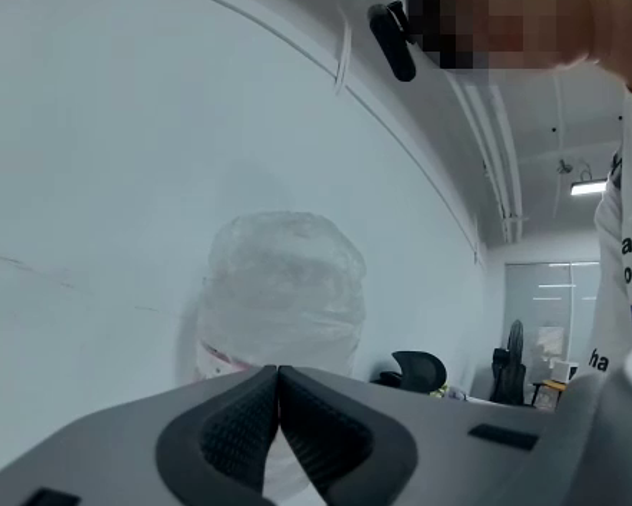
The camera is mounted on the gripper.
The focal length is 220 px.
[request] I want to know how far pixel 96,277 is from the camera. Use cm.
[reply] 24.6 cm
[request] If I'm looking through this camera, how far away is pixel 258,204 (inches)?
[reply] 18.9 in
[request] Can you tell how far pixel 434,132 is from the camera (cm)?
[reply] 161.4 cm
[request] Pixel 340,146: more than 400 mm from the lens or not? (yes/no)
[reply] Yes
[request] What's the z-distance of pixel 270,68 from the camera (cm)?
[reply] 53.9 cm
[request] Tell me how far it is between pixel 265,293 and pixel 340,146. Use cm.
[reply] 65.5 cm
